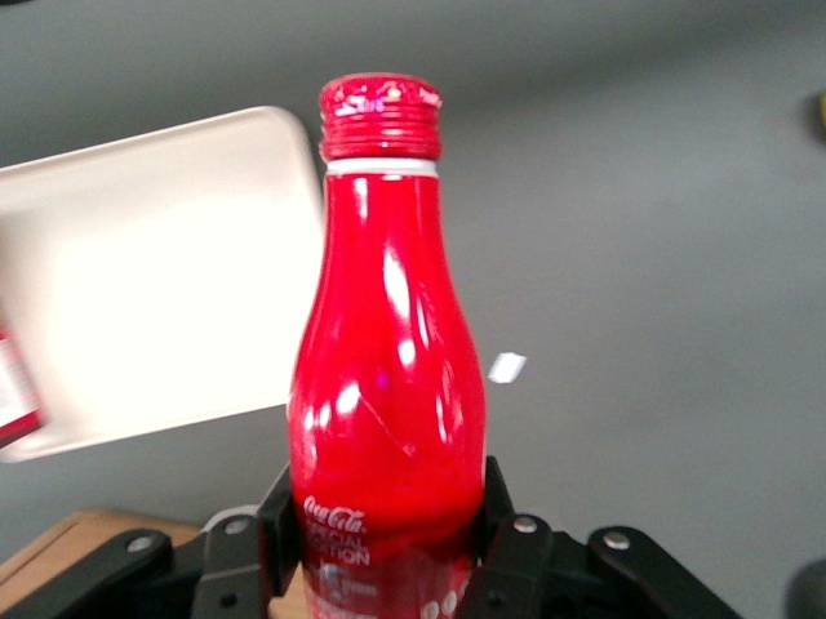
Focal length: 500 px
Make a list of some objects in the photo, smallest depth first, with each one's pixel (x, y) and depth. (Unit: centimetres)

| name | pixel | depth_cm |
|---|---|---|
| red and white package | [20, 402] | 44.1 |
| white plastic tray | [164, 279] | 46.6 |
| small white paper piece | [507, 366] | 47.3 |

